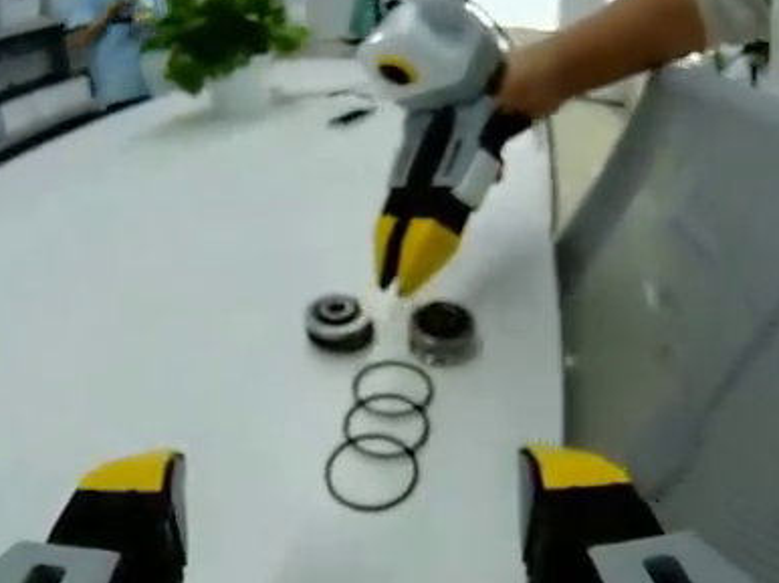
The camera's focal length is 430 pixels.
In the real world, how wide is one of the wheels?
approx. 4.0 cm
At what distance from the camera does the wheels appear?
approx. 25.6 cm
